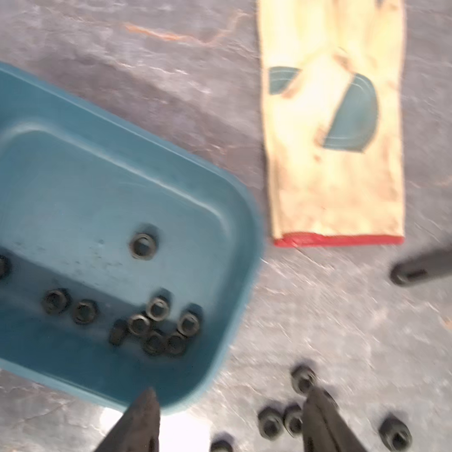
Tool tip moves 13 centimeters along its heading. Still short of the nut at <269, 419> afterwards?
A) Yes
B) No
B) No
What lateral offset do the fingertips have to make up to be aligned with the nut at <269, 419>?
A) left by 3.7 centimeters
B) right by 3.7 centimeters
B) right by 3.7 centimeters
